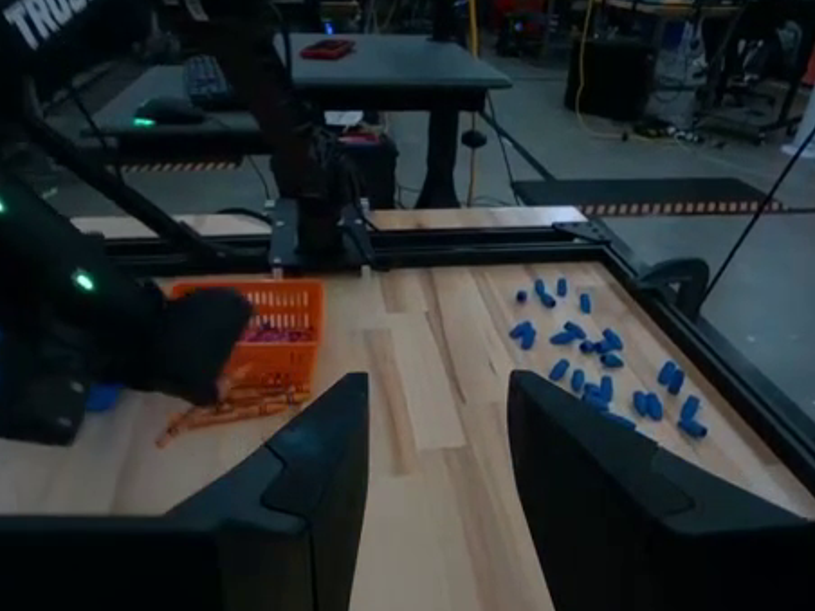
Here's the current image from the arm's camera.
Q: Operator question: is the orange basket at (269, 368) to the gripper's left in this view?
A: Yes
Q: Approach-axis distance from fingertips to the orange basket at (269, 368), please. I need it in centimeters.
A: 36.9
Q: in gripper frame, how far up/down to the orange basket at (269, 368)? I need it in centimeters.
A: down: 18.8
